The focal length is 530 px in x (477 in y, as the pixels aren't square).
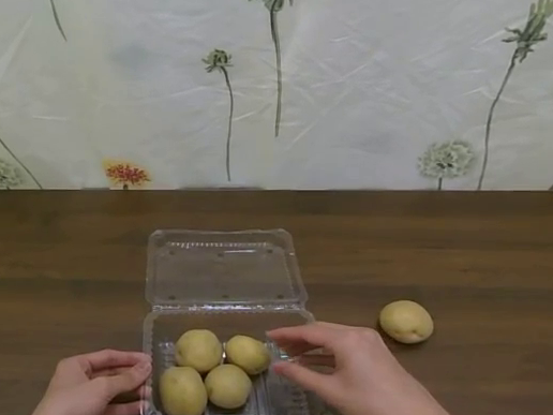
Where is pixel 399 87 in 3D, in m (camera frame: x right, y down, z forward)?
(0.136, -0.155, 0.657)

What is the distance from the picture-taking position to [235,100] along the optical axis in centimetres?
65.5

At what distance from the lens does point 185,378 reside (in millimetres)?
508

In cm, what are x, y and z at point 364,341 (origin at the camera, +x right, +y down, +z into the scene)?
(6.7, 12.0, 47.2)

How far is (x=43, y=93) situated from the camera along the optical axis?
0.590 m

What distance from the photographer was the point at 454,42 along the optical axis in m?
0.621

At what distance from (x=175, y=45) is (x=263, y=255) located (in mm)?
296

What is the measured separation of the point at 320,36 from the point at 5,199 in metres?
0.491

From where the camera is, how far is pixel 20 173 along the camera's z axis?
68.5 centimetres

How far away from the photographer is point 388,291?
68.2 centimetres

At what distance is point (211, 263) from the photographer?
0.654m

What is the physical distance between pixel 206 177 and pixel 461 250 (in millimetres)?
331

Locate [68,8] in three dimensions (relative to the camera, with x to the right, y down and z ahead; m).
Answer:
(-0.216, -0.235, 0.517)

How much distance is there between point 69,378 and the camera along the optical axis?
1.510 ft

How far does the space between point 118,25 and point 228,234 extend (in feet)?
1.000

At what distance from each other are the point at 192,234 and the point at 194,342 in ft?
0.534

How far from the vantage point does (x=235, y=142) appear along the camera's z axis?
0.712m
